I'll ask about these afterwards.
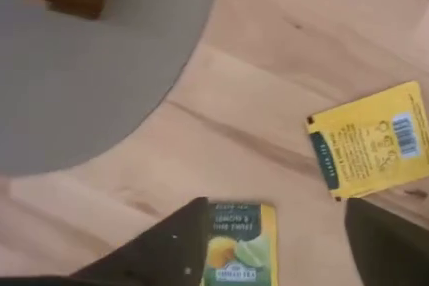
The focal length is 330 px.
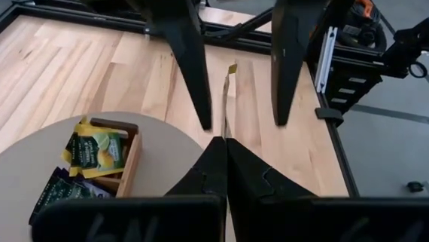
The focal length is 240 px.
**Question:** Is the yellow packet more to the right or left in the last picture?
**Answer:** left

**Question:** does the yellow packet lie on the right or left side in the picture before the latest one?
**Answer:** right

